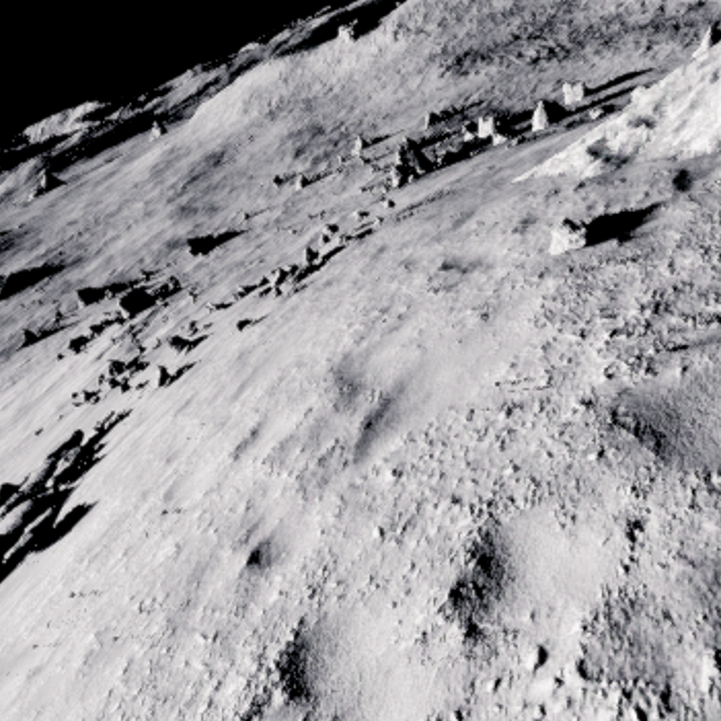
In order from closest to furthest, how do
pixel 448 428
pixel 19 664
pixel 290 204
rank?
pixel 448 428
pixel 19 664
pixel 290 204

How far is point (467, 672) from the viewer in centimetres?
256

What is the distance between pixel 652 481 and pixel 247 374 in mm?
7263

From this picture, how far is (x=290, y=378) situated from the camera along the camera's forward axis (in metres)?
7.77

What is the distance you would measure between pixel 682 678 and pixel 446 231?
873 cm

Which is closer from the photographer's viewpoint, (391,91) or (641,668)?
(641,668)

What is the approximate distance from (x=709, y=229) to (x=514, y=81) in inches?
2230

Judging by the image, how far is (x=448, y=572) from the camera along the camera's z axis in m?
3.17

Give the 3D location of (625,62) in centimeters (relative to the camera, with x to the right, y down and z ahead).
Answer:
(1786, -1974, 4397)

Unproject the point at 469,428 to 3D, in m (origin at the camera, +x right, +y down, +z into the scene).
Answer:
(0.74, 0.46, 4.28)

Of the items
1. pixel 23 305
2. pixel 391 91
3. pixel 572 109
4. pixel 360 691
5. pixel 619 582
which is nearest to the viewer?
pixel 619 582

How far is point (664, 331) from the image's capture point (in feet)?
12.7

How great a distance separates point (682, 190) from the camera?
6.13m

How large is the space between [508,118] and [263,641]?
45.1 meters

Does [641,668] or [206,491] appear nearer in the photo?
[641,668]

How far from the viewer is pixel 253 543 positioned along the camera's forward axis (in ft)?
15.6

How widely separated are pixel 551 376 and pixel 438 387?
1137 millimetres

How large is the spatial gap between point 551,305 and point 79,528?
21.4 feet

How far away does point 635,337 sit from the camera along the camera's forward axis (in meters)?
4.00

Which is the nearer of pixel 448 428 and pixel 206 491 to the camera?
pixel 448 428

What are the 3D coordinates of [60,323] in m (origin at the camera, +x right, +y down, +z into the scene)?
(-22.39, -2.44, 55.19)

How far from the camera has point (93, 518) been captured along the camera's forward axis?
8.54m

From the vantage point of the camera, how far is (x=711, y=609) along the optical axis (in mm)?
2098
